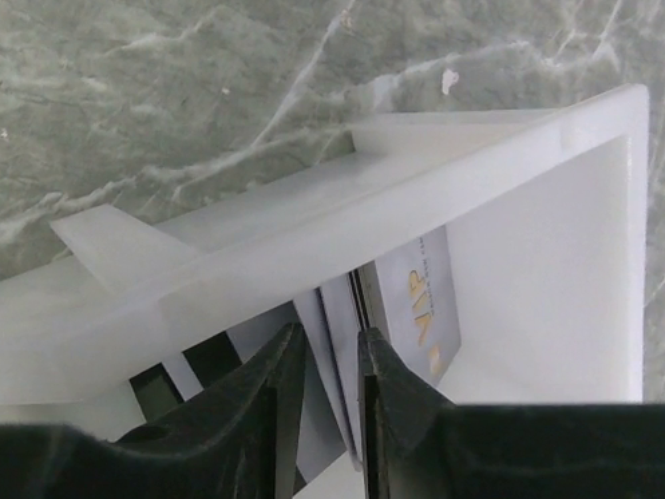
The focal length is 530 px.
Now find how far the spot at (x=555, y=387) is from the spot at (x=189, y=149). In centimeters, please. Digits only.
14.1
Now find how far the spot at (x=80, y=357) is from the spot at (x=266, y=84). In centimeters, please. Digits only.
11.1
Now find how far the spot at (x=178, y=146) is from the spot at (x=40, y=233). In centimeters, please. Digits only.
4.1
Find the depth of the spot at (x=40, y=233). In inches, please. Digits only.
5.2
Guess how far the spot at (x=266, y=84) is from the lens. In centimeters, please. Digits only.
15.7
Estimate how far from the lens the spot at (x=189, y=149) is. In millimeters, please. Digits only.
148
